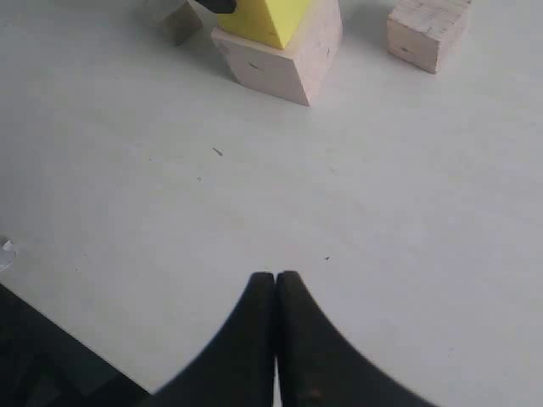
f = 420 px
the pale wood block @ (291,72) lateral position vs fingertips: 1.9 centimeters right.
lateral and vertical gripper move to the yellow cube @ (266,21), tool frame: 0.1 centimeters left; 8.0 centimeters up.
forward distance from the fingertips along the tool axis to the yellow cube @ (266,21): 22.9 centimeters.
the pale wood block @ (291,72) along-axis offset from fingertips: 26.1 centimeters.
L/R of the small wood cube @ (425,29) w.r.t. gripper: Right.
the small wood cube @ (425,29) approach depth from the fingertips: 25.6 centimeters.
